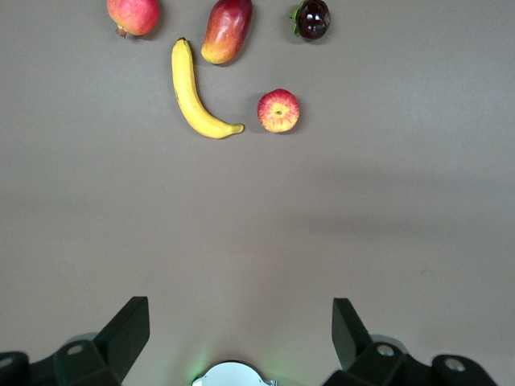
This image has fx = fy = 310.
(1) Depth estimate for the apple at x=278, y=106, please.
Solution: 0.528 m
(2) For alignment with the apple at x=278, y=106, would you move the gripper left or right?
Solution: Right
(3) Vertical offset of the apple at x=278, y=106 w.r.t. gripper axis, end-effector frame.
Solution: Up by 0.182 m
